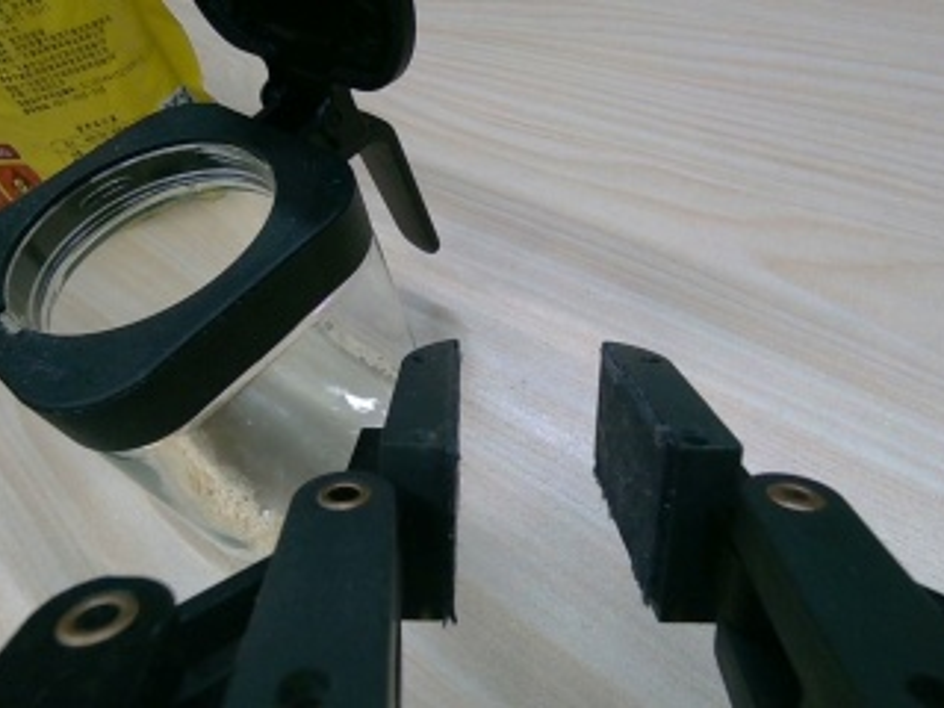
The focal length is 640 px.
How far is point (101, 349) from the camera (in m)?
0.109
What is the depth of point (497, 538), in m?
0.164
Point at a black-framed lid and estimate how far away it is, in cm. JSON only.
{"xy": [122, 382], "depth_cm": 10.4}
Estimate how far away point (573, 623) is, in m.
0.149
